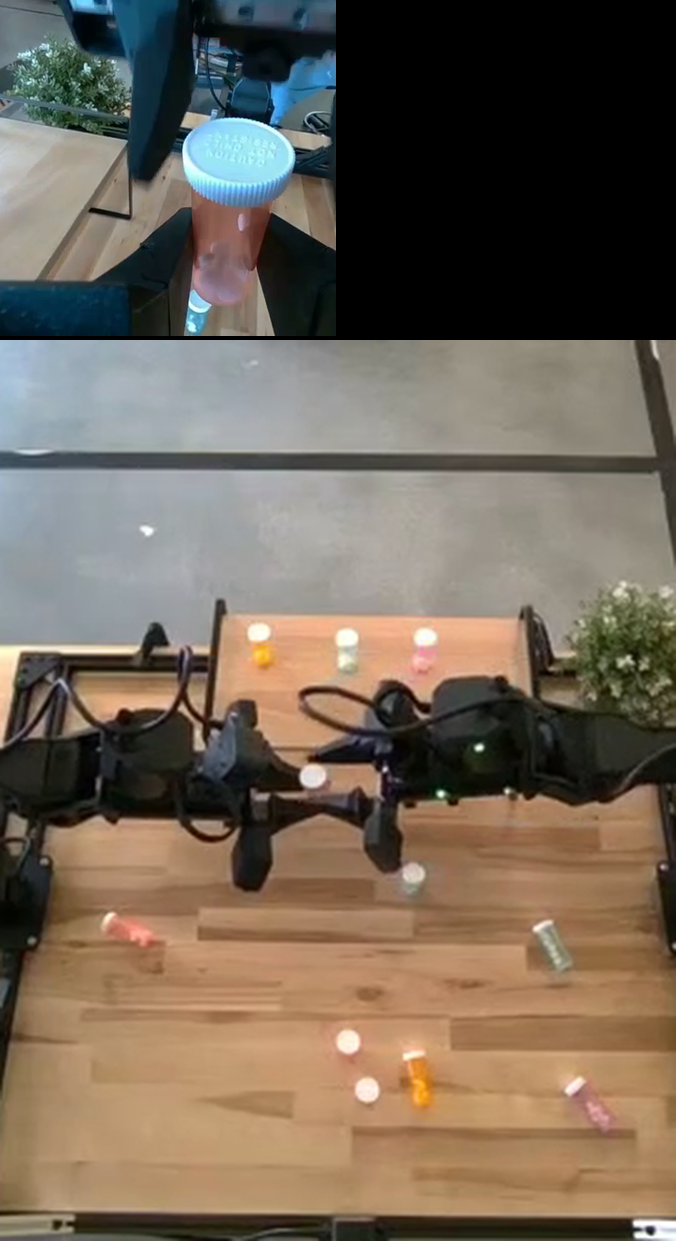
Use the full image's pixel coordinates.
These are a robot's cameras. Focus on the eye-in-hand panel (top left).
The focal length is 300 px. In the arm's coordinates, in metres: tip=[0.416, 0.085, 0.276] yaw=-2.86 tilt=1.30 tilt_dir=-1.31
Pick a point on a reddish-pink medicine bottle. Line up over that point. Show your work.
Reddish-pink medicine bottle: pixel (229, 224)
Where the gripper would land: (228, 223)
Error right in the image ≈ -0.005 m
Error up in the image ≈ -0.022 m
Image right, in the arm's axes = (cos(yaw), sin(yaw)) = (cos(-2.86), sin(-2.86)) = (-0.961, -0.278)
Image up, in the arm's axes = (-sin(yaw), cos(yaw)) = (0.278, -0.961)
Move = error right · image right + error up · image up = -0.005 · (-0.961, -0.278) + (-0.022) · (0.278, -0.961) = (-0.001, 0.023) m
Goal = tip + move = (0.416, 0.085) + (-0.001, 0.023) = (0.415, 0.108) m
Length of the move = √((-0.001)² + 0.023²) = 0.023 m
Lined up to begin with (within 0.02 m)? 0.023 ≥ 0.02, so no
